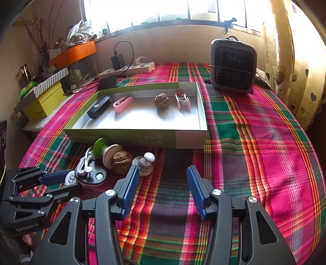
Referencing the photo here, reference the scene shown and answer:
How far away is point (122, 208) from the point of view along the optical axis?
2.68 inches

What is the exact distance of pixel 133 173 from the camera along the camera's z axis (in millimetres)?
104

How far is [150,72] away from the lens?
0.434 meters

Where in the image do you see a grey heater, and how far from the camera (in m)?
[233,65], 0.216 m

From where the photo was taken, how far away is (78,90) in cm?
45.0

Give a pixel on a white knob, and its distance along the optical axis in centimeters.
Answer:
(145, 161), 13.7 centimeters

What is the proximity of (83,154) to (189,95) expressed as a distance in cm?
24.0

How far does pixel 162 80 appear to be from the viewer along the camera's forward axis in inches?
13.83

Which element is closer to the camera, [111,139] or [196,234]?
[196,234]

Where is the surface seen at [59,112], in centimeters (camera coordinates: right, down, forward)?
(-37.1, -8.6, 33.2)

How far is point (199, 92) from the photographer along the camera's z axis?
0.205m

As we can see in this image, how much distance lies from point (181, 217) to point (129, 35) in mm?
709

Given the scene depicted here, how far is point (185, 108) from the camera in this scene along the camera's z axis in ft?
0.760

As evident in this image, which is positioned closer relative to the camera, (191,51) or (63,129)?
(63,129)

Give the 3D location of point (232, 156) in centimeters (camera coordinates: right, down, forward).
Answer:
(9.4, 2.7, 14.9)

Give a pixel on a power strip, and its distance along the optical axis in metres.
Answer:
(130, 71), 0.438 metres

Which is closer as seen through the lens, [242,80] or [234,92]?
[242,80]

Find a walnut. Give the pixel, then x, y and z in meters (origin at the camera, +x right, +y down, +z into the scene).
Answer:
(121, 160), at (-0.048, 0.028, 0.142)

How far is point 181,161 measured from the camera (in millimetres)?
157

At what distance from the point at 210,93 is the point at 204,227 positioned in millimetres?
268

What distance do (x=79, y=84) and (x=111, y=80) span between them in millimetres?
259
